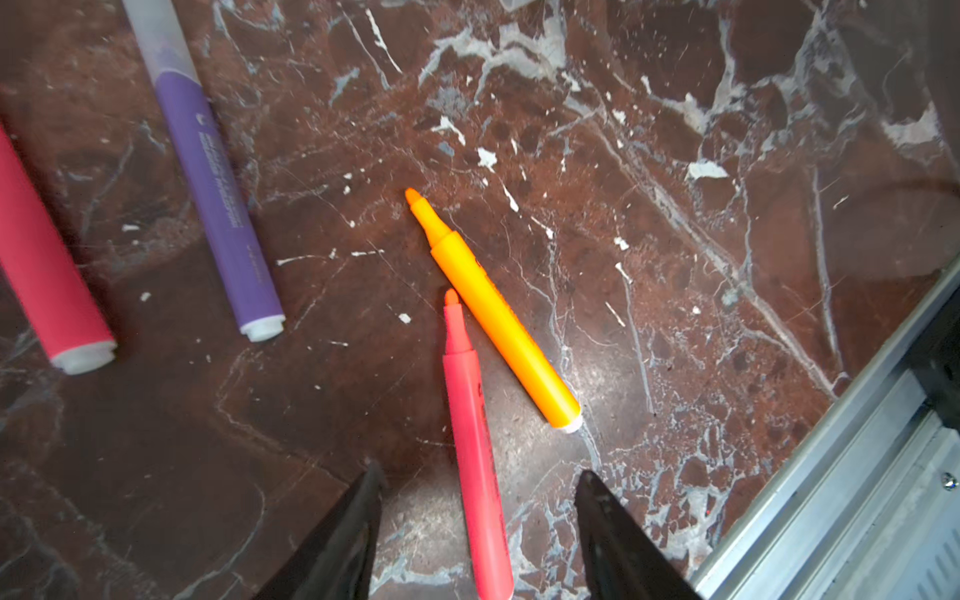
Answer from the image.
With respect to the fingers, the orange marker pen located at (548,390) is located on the right.
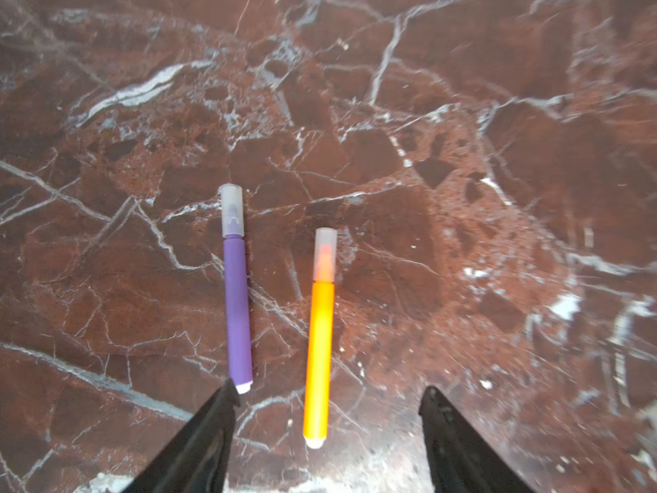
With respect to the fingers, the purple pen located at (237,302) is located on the left.
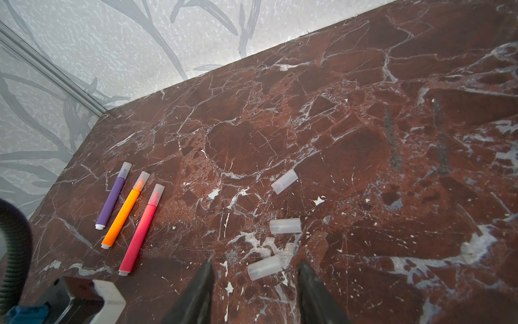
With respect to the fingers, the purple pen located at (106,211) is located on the left.
